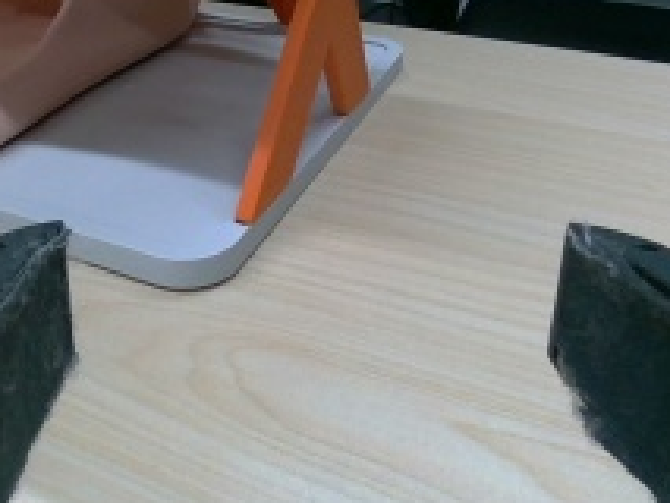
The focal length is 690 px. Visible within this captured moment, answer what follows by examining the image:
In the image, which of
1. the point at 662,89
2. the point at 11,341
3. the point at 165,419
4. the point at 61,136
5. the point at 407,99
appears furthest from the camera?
the point at 662,89

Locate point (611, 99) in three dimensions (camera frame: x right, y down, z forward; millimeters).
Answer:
(152, -86, 397)

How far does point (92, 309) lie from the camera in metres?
0.224

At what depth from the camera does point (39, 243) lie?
0.283 feet

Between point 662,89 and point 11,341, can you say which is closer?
point 11,341

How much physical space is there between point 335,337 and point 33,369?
0.487ft

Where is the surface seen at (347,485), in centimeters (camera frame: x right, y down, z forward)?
(0.3, 6.0, 17.9)

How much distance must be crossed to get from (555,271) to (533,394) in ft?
0.212

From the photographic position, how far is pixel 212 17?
17.76 inches

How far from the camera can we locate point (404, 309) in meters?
0.237

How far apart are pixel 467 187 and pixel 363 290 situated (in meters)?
0.090

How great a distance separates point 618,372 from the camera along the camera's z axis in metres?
0.089

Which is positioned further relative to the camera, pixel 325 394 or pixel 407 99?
pixel 407 99

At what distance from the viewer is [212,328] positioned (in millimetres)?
222

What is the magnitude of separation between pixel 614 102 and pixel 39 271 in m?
0.373

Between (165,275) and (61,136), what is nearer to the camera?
(165,275)

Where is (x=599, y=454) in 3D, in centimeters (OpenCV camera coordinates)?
(7.0, 5.4, 19.5)

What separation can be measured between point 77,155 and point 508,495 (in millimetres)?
215

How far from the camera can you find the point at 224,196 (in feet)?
0.875

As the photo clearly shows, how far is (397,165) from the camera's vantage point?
32.0cm

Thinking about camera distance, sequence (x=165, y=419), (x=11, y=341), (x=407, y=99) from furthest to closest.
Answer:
(x=407, y=99) → (x=165, y=419) → (x=11, y=341)

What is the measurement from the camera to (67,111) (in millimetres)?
324

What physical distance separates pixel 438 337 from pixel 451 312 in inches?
0.54
